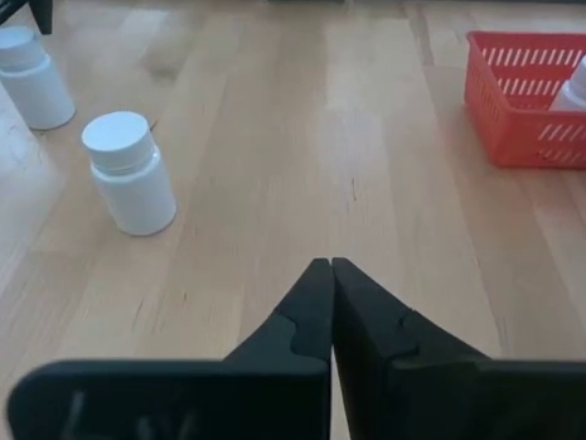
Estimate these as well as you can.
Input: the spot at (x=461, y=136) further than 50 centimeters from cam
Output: No
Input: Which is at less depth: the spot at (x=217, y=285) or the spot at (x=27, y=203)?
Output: spot at (x=217, y=285)
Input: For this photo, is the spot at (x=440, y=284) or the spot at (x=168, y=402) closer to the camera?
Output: spot at (x=168, y=402)
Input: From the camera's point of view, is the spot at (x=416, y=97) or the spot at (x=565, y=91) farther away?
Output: spot at (x=416, y=97)
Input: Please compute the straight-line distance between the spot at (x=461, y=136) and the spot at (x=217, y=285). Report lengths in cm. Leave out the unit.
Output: 23.3
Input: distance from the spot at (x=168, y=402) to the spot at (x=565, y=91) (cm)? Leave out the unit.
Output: 33.3
